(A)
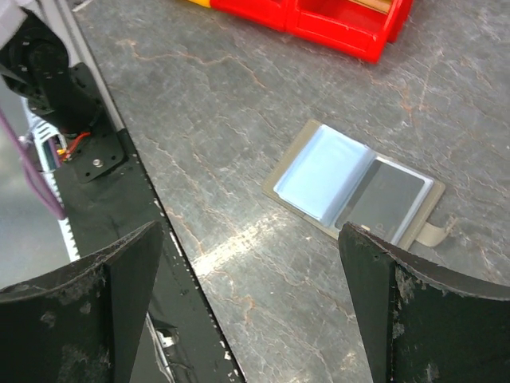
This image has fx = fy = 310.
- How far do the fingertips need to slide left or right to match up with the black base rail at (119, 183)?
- left 165 mm
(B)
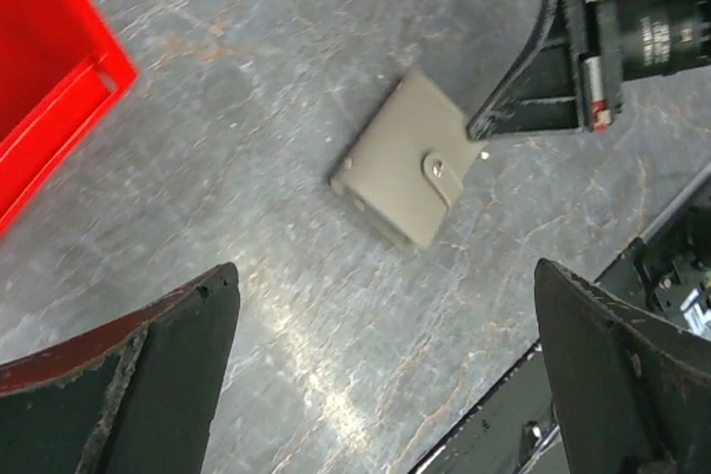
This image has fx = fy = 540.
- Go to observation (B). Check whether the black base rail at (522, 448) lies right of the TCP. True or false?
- true
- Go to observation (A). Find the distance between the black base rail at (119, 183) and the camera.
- 394 mm
